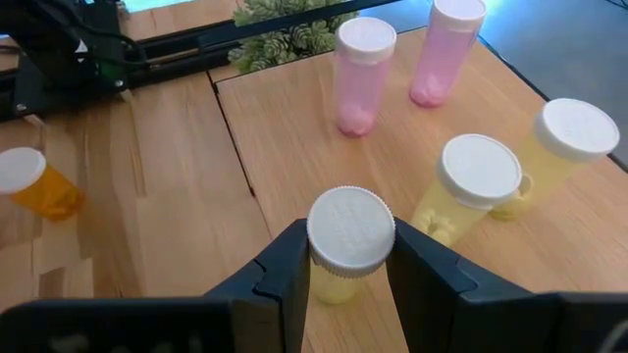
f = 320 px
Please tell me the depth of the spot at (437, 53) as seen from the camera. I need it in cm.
17.1 cm.
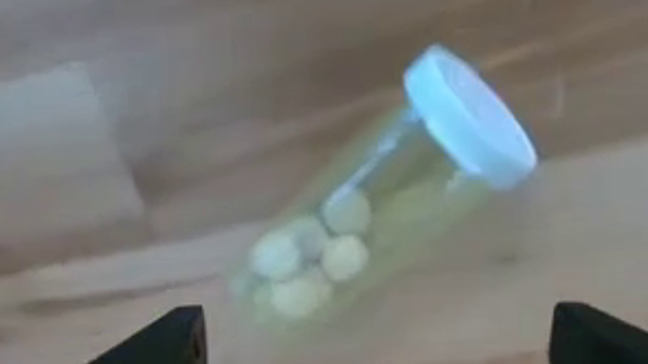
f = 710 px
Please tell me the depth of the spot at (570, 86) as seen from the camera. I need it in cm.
13.5 cm.
